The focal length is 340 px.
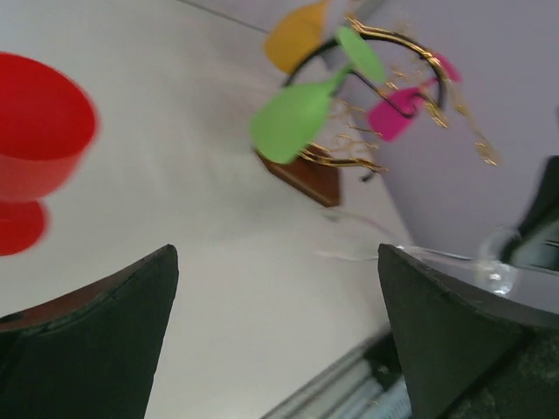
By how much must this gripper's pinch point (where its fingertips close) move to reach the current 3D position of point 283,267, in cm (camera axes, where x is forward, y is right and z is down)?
(37.4, 0.4, 7.0)

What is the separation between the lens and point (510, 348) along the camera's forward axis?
0.206 ft

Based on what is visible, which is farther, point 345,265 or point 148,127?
point 345,265

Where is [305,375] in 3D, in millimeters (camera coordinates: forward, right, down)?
(462, 32, 226)

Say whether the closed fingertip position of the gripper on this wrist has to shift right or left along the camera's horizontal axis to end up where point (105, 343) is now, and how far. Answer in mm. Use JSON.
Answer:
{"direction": "left", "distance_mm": 43}

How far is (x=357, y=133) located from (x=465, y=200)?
31.5 cm

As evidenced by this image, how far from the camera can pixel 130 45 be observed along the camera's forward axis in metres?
0.515

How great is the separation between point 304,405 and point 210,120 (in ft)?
1.462

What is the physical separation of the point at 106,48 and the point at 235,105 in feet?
0.722

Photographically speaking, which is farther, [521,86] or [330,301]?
[521,86]

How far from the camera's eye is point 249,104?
2.124ft

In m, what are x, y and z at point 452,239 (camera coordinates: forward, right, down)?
(0.828, 0.418, 0.072)

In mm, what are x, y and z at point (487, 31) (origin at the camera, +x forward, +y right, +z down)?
(734, 449, -390)

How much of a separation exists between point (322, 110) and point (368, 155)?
510 millimetres

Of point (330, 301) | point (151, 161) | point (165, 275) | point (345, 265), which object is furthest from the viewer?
point (345, 265)

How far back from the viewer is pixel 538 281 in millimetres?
715

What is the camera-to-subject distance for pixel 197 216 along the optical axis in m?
0.462

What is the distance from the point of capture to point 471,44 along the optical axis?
75.9 centimetres

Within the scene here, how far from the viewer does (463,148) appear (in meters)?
0.791

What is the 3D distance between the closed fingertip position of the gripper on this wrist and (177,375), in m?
0.282

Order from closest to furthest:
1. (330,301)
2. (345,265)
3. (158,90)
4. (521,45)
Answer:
(158,90)
(330,301)
(345,265)
(521,45)

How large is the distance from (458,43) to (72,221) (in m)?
0.854

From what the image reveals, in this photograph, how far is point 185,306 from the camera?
0.395 metres

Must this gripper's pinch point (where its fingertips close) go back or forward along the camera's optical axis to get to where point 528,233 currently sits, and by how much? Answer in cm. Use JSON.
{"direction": "forward", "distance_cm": 11.6}

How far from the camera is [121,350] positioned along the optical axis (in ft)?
0.312

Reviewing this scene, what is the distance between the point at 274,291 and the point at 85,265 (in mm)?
248

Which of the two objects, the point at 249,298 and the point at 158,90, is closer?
the point at 249,298
